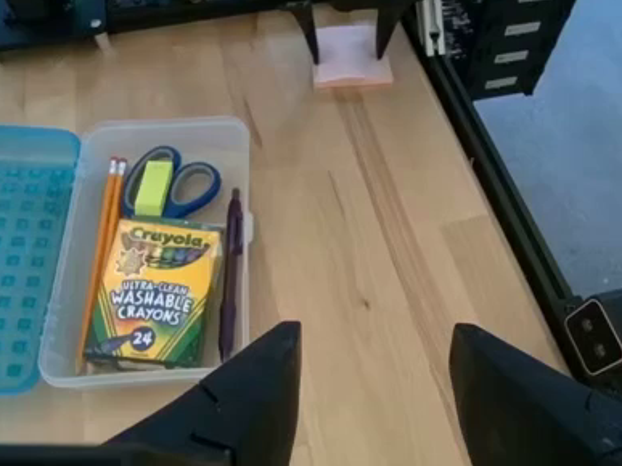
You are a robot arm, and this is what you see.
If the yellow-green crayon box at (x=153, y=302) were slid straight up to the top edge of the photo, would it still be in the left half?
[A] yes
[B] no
[A] yes
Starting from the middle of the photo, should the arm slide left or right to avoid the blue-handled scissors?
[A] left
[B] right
[B] right
